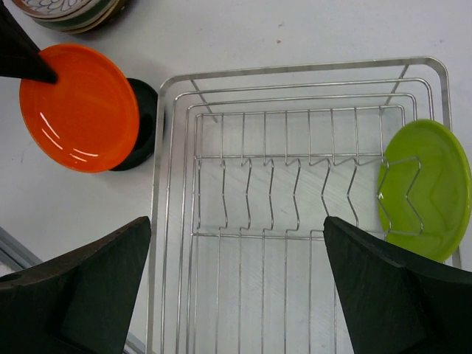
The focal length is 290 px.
Query: which way does the lime green plate seen at column 439, row 192 need to move to get to the orange plate seen at column 82, row 118? left or right?
Result: left
Query: Where is the lime green plate seen at column 439, row 192 vertically in the frame compared to the orange plate seen at column 82, row 118, up or down?
Result: down
Query: Does the gripper overshoot the orange plate seen at column 82, row 118 with its fingertips when it advances 7 in in its pointing direction? Reply YES or NO.
Result: NO.
Query: If the gripper moves 2 in straight forward, do its fingertips overshoot the position level with the lime green plate seen at column 439, row 192? Reply YES or NO.
Result: NO.
